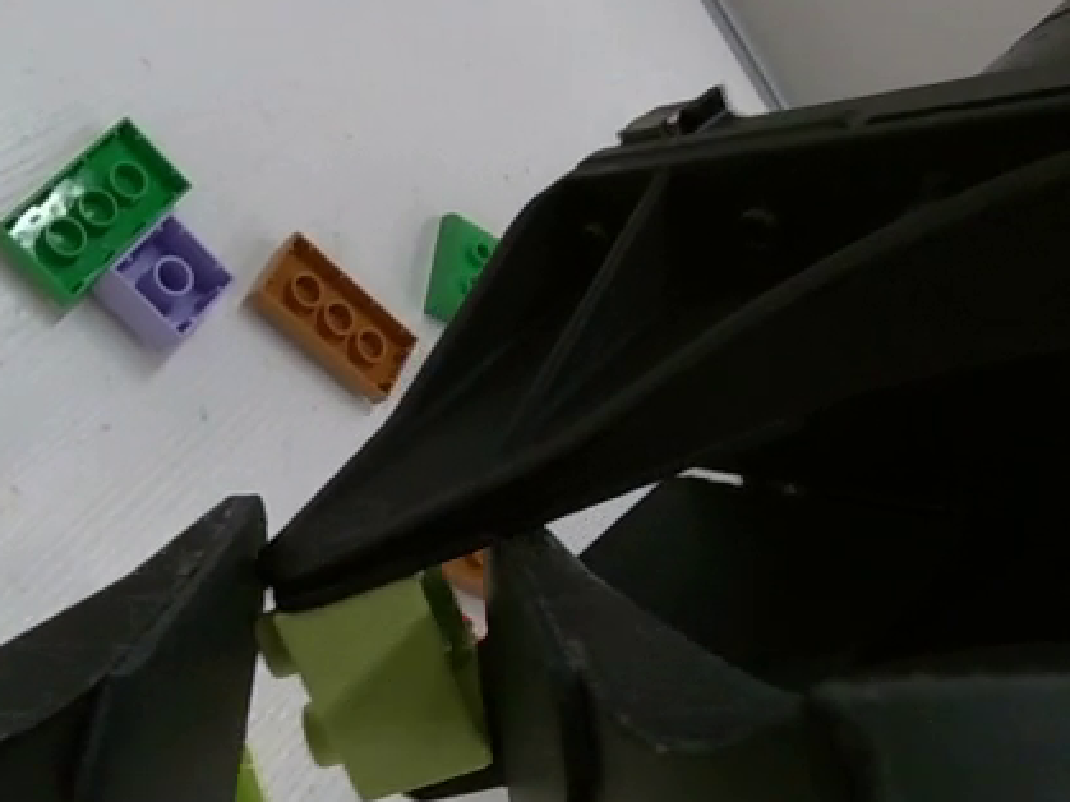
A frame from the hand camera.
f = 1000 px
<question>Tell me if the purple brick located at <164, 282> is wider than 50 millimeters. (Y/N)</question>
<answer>N</answer>
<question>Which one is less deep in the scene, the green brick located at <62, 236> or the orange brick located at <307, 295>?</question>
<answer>the green brick</answer>
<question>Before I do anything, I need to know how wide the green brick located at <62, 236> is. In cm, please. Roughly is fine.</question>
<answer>3 centimeters</answer>
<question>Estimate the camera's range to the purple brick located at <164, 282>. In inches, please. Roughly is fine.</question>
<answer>13 inches</answer>
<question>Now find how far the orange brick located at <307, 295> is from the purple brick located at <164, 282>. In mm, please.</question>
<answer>60 millimeters</answer>
